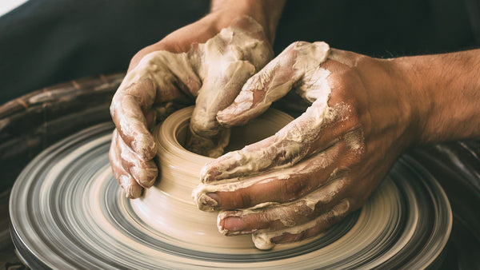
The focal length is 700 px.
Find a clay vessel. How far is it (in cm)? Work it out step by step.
Location: (186, 176)
Edges: (166, 236), (269, 109)
Span in pixels = √((269 - 166)² + (236 - 109)²) = 164 px
True span ≈ 12.5 cm
Depth = focal length · true span / span in pixels = 700 · 12.5 / 164 = 53.4 cm
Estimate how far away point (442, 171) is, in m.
0.69
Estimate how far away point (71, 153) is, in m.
0.66
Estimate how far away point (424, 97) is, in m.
0.60
